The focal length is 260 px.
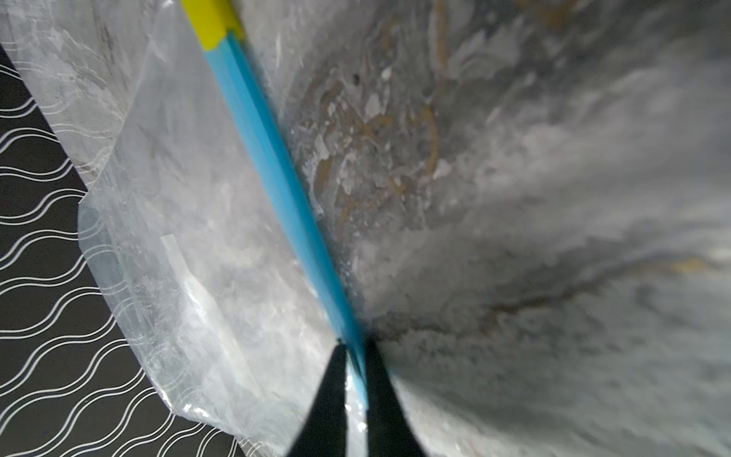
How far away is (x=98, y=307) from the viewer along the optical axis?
354mm

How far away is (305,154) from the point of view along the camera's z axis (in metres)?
0.073

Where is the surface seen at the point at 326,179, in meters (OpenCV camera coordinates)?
(-0.009, -0.009, 0.072)

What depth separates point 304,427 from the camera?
2.42 inches

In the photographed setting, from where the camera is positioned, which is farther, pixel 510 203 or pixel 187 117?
pixel 187 117

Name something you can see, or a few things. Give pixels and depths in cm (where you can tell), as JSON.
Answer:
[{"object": "yellow slider", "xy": [213, 19], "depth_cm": 6.8}, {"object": "clear zip-top bag", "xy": [189, 237]}]

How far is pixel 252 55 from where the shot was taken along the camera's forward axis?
0.070m

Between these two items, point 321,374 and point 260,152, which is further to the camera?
point 321,374

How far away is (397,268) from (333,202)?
0.025 meters

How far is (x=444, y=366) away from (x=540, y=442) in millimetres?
26

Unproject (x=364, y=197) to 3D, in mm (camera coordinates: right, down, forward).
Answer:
(1, -4, 67)

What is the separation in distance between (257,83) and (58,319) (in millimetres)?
465

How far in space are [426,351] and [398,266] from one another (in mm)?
28

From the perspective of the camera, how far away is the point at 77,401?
0.326 metres

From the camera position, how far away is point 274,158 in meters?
0.076

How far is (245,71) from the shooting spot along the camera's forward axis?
7.1cm

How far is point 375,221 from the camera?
68 millimetres

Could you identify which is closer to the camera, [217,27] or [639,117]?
[639,117]
